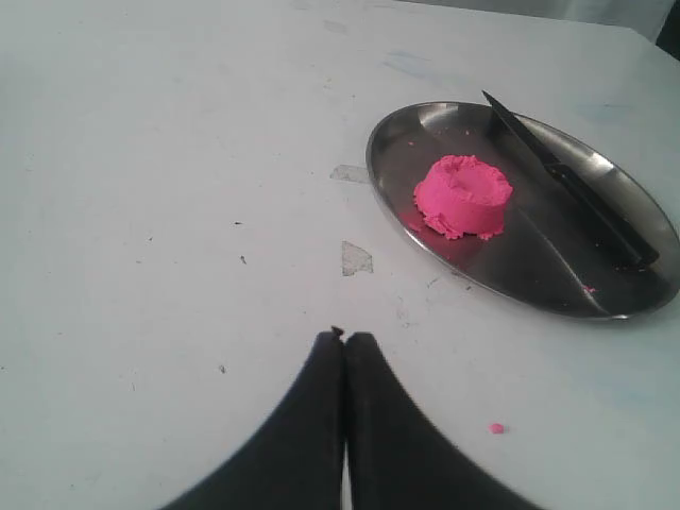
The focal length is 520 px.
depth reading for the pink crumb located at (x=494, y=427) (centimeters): 27.1
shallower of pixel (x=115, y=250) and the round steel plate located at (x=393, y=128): pixel (x=115, y=250)
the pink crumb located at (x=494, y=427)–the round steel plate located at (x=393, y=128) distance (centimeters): 26.8
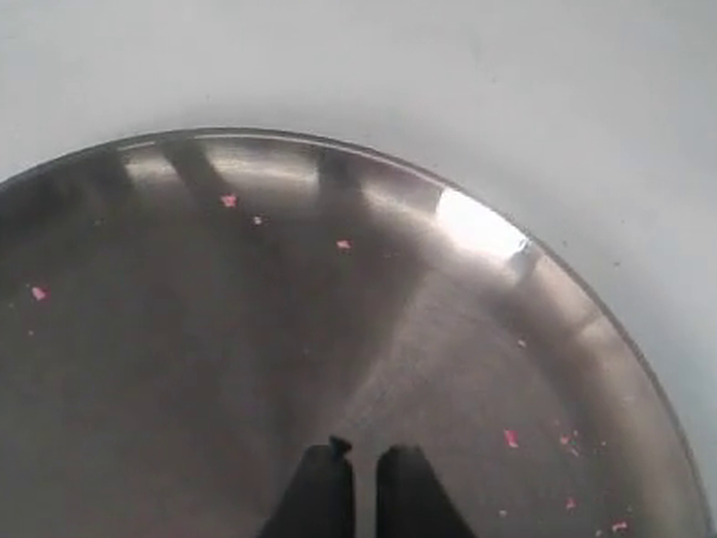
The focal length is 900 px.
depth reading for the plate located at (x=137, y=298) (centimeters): 28.8
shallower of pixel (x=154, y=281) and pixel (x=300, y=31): pixel (x=154, y=281)
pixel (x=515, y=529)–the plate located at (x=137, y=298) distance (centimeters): 13.8
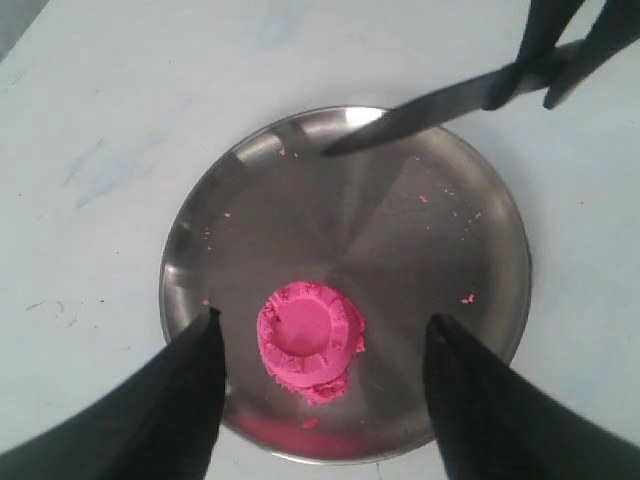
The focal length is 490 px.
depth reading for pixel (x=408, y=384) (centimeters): 31.7
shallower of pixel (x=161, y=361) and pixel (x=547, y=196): pixel (x=161, y=361)
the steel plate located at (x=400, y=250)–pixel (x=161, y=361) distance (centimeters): 28.0
